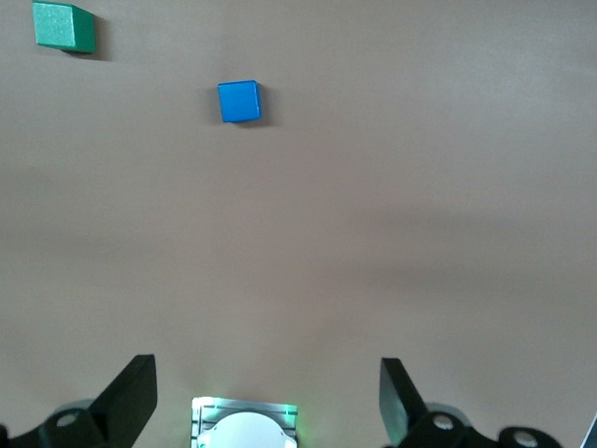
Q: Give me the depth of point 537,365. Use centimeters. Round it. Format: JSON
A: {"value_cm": 69}
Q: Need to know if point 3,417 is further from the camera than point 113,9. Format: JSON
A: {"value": true}
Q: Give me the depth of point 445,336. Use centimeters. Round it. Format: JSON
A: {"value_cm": 67}
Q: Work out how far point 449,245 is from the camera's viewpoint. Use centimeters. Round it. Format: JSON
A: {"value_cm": 62}
